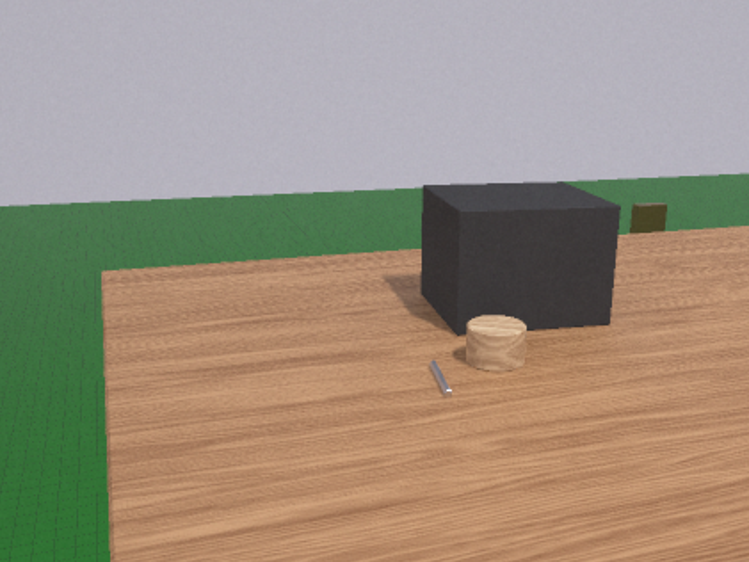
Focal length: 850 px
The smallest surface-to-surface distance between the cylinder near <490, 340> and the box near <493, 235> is 3.4 cm.
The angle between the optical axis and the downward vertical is 74°.
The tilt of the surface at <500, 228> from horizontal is 90°.
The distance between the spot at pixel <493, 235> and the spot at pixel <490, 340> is 9.1 cm.
